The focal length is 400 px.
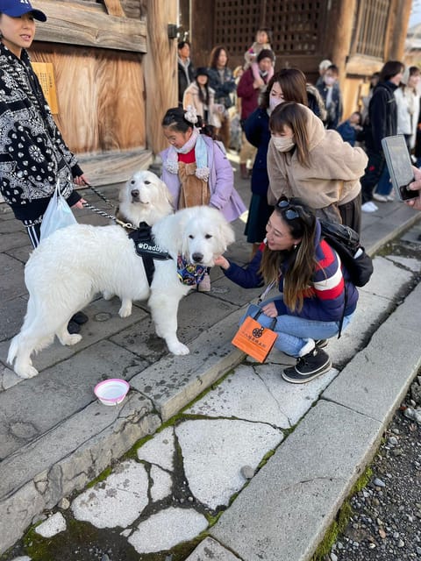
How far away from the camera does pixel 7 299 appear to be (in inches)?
147

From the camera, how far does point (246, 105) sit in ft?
26.5

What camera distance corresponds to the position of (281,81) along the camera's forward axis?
3398mm

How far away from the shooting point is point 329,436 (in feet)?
8.35

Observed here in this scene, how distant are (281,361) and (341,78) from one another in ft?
32.6

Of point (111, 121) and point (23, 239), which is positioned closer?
point (23, 239)

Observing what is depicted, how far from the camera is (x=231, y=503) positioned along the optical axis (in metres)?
2.17

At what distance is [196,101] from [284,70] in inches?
193

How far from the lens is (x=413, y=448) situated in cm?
271

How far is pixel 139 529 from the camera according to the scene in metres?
2.04

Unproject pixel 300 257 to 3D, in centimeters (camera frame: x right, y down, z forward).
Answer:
(57, -15, 252)

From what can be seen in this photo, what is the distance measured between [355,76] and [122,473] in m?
12.7

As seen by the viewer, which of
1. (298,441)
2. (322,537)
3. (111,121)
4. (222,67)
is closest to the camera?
(322,537)

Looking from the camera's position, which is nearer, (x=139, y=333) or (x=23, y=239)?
(x=139, y=333)

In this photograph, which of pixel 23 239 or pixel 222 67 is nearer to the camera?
pixel 23 239

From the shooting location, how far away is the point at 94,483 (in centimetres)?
228

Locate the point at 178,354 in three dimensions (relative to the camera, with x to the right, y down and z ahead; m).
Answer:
(-0.25, 0.58, 3.11)

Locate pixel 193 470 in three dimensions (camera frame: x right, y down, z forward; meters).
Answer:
(-0.10, 1.14, 2.37)

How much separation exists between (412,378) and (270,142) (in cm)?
230

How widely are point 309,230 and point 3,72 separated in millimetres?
2259

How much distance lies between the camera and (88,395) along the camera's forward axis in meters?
2.68

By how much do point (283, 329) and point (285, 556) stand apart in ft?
5.00

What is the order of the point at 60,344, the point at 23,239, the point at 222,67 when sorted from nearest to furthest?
the point at 60,344
the point at 23,239
the point at 222,67
